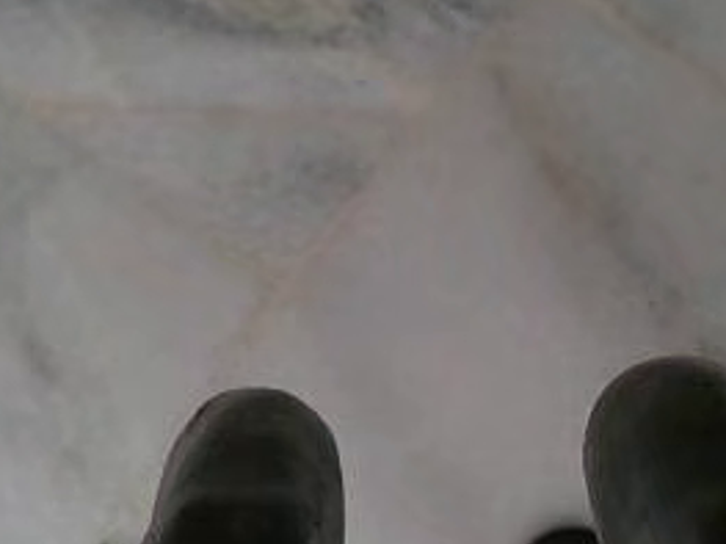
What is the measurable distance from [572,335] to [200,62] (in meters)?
0.285

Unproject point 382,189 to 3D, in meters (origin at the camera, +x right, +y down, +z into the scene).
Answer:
(0.011, -0.049, 0.677)

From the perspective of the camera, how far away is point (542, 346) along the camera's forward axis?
646 mm

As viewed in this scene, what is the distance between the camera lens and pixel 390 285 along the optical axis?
662 millimetres

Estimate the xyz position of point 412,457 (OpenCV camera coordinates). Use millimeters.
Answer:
(29, 109, 643)

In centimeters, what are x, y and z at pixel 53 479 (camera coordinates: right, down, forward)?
(-18.7, 12.6, 66.6)

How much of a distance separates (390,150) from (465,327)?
0.386 feet

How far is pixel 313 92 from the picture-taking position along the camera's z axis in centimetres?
69.6

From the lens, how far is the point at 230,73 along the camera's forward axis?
27.71 inches

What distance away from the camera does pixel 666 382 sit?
93mm

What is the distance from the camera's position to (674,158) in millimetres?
663

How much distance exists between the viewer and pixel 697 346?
63.8cm

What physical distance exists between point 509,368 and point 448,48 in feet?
0.652

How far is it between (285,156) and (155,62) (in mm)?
105

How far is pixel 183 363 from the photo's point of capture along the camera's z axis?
66.7 cm

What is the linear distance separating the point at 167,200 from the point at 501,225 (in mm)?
203

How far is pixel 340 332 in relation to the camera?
659 mm

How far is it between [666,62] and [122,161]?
33.5cm
